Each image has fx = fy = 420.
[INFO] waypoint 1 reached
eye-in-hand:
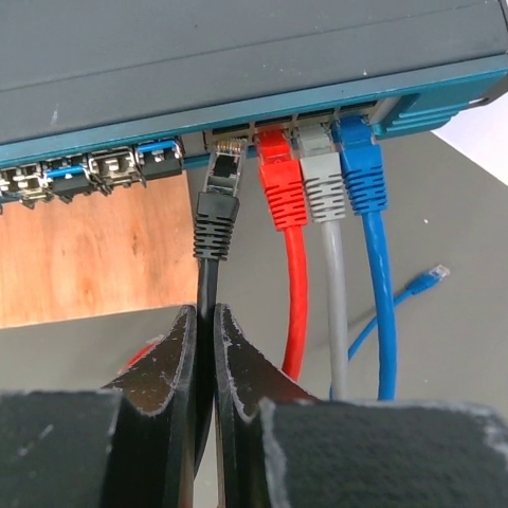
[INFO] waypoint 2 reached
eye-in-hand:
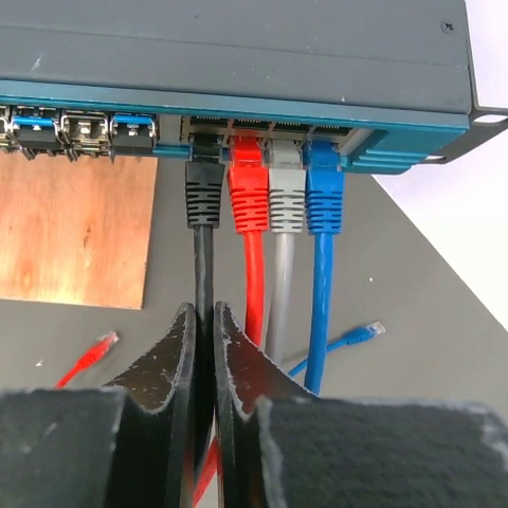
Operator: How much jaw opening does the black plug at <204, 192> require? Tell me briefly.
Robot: The black plug at <204, 192> is roughly 1.2 cm across.
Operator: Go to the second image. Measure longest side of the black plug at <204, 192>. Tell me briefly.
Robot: From one end to the other, the black plug at <204, 192> is roughly 2.2 cm.
